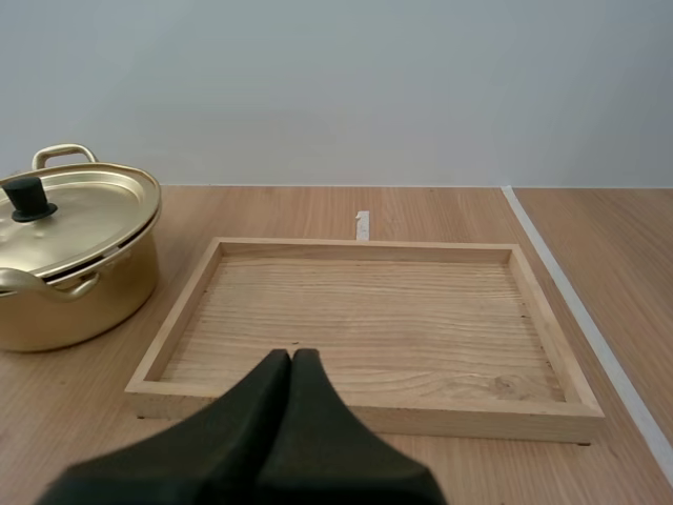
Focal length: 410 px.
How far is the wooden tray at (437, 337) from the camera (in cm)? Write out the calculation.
Physical size ≈ 25.8 cm
Opposite edges: (163, 324), (567, 344)
Apparent size = √((567 - 163)² + (344 - 324)²) = 404 px
Distance from the camera = focal length · physical size / apparent size = 410 · 25.8 / 404 = 26.2 cm
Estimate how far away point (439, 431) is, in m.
0.226
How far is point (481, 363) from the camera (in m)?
0.258
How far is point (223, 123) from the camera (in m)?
0.448
